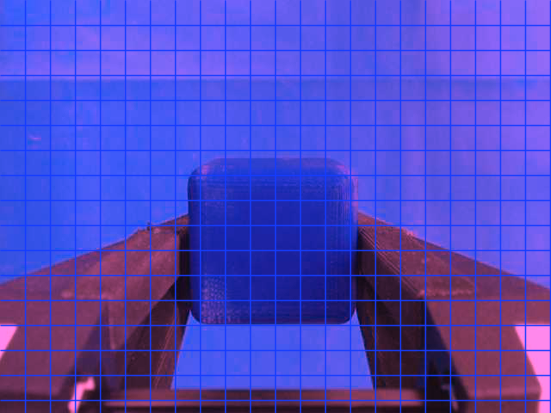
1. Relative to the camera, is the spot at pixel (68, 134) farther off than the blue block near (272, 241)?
Yes.
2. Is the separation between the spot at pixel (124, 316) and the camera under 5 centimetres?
No.
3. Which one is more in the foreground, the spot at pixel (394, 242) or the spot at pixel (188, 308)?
The spot at pixel (394, 242).
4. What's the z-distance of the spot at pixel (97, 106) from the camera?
35.1 centimetres.
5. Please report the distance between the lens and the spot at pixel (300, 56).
35.4 centimetres.
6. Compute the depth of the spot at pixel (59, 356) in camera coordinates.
8.8 centimetres.
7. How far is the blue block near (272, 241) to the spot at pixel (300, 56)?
24.5 centimetres.
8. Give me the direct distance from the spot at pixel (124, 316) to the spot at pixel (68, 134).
27.3 centimetres.
